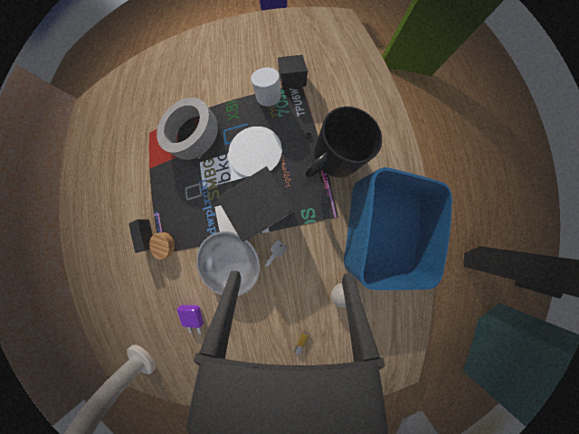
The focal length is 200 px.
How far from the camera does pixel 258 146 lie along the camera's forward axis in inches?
12.72

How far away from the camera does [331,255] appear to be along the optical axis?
325mm

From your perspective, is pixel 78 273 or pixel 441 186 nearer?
pixel 441 186

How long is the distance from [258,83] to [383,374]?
649mm

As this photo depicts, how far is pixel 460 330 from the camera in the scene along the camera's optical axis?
0.92 meters

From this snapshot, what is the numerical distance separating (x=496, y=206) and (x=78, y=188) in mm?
2327

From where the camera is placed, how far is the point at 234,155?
323mm

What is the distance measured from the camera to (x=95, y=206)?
0.33 metres

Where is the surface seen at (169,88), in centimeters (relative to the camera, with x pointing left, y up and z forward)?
(28.2, 30.3, 33.3)

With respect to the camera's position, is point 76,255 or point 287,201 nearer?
point 287,201

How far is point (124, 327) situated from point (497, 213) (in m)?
2.18

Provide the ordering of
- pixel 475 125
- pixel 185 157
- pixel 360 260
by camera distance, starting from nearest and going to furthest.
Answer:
pixel 360 260 → pixel 185 157 → pixel 475 125

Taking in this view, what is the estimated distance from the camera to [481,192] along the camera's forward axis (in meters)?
0.93

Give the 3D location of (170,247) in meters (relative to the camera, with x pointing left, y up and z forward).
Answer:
(0.218, -0.055, 0.312)

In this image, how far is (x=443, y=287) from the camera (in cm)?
93.2

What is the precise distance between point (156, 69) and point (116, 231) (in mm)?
433

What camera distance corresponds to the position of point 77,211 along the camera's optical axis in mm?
333
